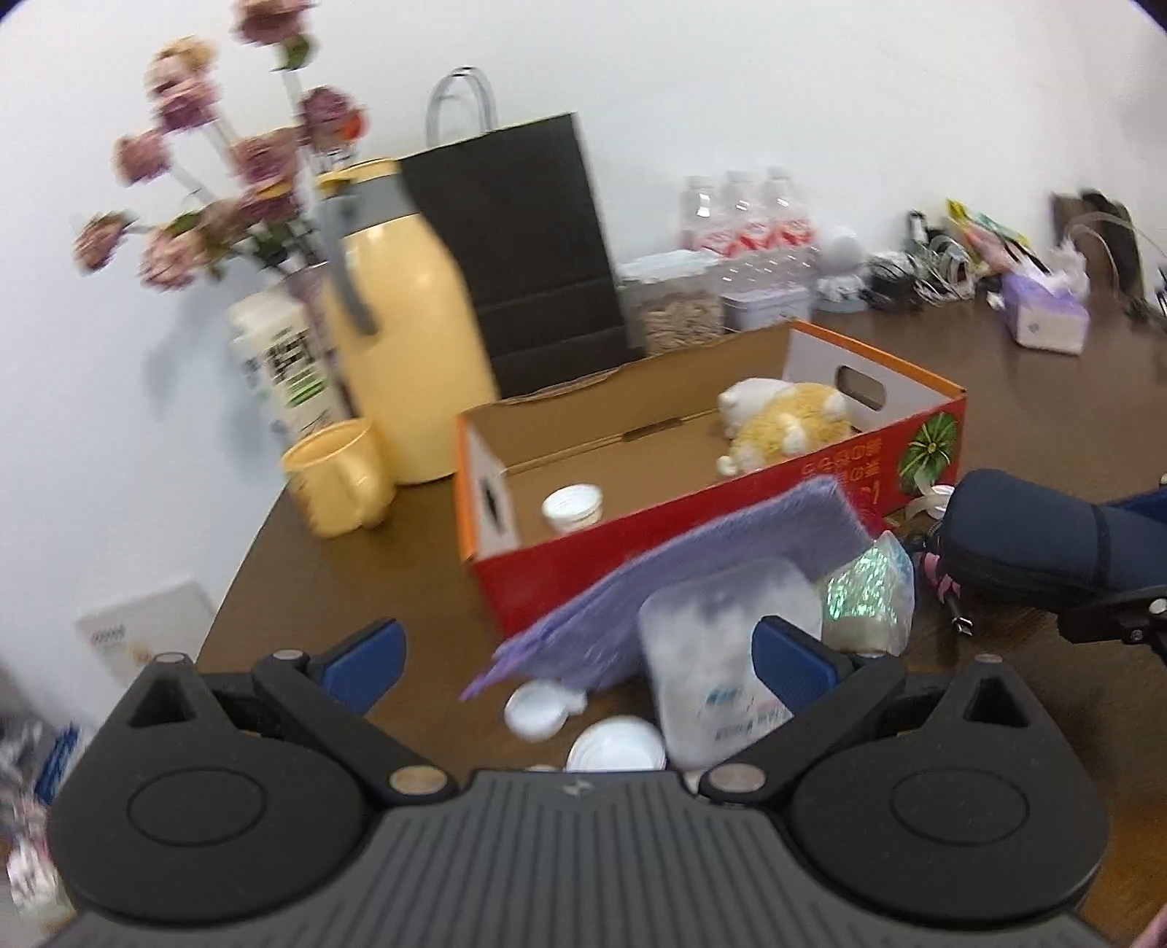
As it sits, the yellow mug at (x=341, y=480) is 8 cm tall.
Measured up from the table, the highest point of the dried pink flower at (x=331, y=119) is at 42 cm.
